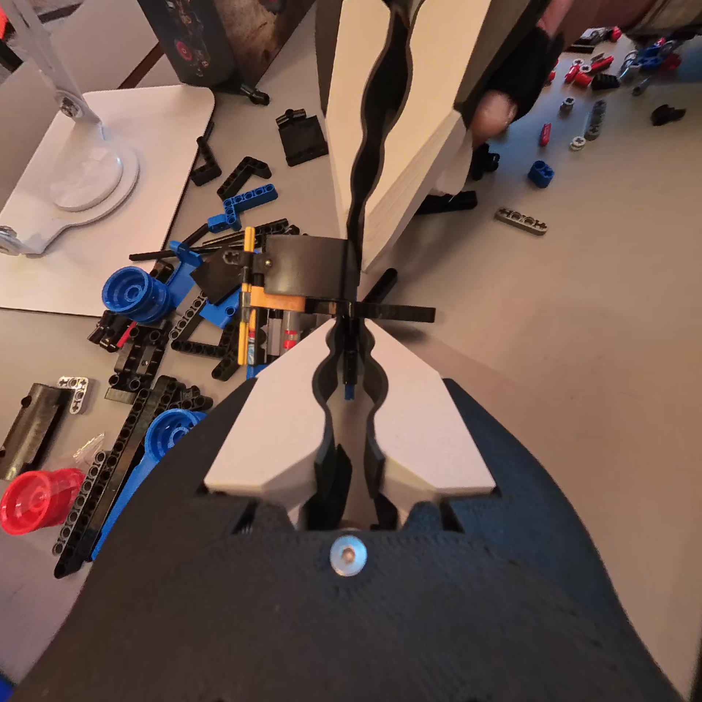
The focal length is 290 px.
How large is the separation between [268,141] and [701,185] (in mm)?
287

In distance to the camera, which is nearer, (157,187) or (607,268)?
(607,268)

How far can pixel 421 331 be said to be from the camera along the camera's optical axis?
17.2cm

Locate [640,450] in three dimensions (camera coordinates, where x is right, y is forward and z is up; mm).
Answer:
(137, 139, -47)

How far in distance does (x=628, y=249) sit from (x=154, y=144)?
14.00 inches

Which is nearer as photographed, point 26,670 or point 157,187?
point 26,670

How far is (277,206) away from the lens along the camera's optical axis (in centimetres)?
21.6

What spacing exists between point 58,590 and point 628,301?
0.35 m

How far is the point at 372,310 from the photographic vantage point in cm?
14.1

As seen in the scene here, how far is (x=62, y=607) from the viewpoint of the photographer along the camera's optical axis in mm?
157

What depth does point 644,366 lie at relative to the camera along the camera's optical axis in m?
0.15

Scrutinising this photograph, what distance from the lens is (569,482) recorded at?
0.459ft

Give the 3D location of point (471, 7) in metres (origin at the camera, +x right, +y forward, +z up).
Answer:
(0.038, 0.094, 0.109)

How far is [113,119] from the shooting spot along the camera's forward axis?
0.27 metres

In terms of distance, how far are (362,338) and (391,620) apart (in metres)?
0.09

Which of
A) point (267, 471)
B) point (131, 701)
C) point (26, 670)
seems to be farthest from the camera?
point (26, 670)

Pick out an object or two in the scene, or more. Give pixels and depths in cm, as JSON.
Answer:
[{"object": "grey desk", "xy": [569, 380], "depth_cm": 15.3}, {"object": "long black studless beam", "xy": [102, 482], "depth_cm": 16.6}, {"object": "red plastic wheel hub", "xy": [32, 505], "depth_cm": 16.1}]

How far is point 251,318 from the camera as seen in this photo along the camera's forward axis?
0.416 ft
